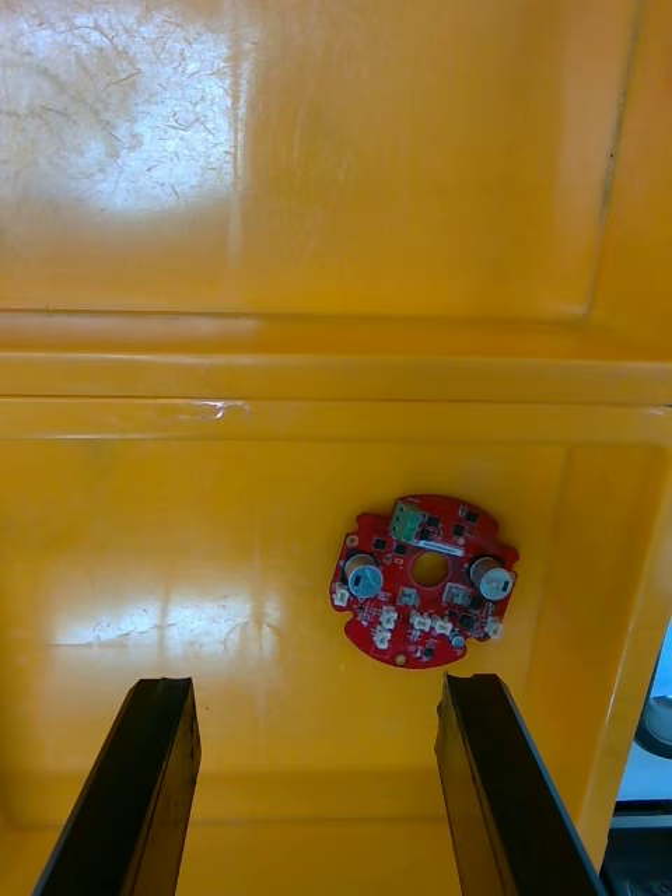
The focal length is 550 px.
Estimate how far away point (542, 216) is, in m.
0.227
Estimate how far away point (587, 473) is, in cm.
24.8
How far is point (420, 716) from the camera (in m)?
0.311
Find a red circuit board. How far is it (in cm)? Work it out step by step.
Pixel: (405, 620)
Endpoints: (339, 560), (507, 603)
Size in the image = sqrt((507 - 339)^2 + (603 - 560)^2) = 173 px
Actual size: about 8.8 cm
Depth = focal length * actual size / size in the image = 550 * 8.8 / 173 = 28.0 cm
